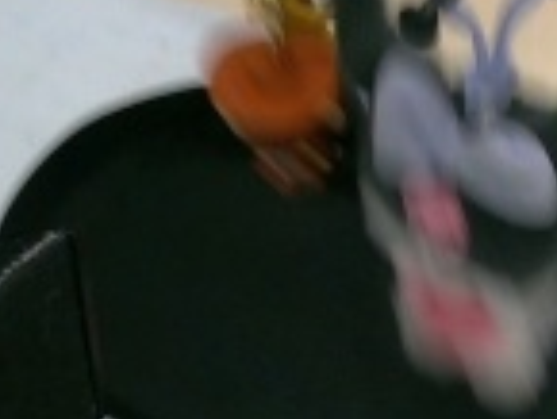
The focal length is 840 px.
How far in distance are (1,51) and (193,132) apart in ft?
0.56

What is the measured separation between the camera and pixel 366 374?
31.8 cm

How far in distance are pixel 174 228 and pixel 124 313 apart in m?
0.04

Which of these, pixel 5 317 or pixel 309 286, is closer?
pixel 5 317

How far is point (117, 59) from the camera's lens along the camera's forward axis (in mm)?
480

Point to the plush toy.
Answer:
(474, 217)

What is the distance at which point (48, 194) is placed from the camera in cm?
41.2

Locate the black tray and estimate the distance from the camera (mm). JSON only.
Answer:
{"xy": [167, 401], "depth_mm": 343}

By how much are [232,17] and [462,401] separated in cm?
26.0

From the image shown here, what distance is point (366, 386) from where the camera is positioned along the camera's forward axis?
31.6 cm

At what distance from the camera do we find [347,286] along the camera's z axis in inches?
13.51

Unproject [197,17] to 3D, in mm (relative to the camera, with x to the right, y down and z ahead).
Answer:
(-43, -107, 478)

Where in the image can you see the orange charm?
(278, 90)

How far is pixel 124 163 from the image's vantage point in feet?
1.39

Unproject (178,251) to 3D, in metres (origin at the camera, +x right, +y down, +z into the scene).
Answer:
(-0.043, 0.019, 0.386)

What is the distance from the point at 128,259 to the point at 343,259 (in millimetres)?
104

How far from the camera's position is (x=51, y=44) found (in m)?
0.51

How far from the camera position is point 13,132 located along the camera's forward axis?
0.47m
